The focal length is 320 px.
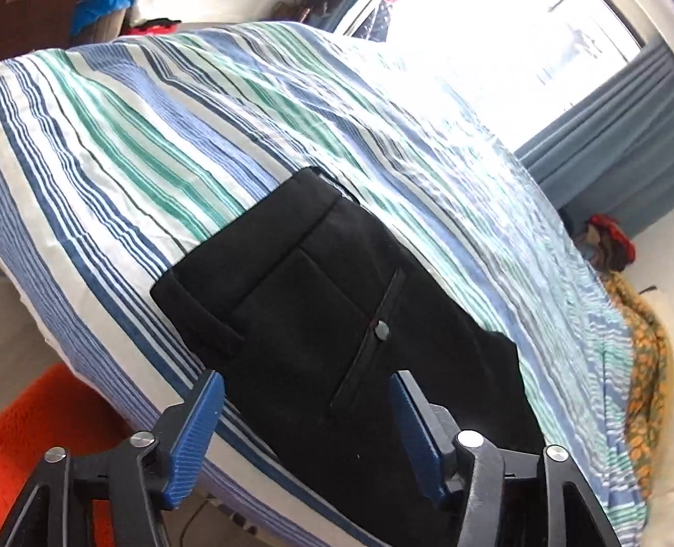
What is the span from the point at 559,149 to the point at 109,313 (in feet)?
8.305

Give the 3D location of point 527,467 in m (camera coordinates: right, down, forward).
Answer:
(0.053, 0.050, 0.062)

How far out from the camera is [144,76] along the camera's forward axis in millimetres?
238

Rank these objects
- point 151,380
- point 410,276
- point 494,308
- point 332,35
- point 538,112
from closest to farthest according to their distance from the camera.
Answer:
point 151,380 → point 410,276 → point 494,308 → point 332,35 → point 538,112

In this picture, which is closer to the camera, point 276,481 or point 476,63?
point 276,481

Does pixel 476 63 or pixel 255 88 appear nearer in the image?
pixel 255 88

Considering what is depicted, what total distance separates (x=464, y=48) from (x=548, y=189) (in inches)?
56.53

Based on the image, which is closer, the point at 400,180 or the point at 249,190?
the point at 249,190

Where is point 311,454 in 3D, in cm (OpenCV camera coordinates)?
(-1.1, 8.9, 13.8)

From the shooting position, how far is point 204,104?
0.258m

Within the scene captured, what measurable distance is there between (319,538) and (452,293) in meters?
0.277

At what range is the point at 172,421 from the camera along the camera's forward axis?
2.86 inches

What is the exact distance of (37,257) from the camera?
114 mm

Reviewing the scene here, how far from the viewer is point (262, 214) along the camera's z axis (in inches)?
7.18

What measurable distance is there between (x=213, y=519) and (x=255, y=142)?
2.017ft

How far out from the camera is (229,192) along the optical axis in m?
0.216

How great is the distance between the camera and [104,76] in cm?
21.0

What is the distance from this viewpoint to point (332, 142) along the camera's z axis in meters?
0.354

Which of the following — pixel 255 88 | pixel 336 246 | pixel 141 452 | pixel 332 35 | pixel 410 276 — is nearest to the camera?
pixel 141 452

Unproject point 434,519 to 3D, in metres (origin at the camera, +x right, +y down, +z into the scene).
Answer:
(0.068, 0.155, 0.152)

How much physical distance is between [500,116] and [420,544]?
2.791 metres

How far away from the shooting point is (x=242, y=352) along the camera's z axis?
140 mm

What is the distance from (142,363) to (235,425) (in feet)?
0.173
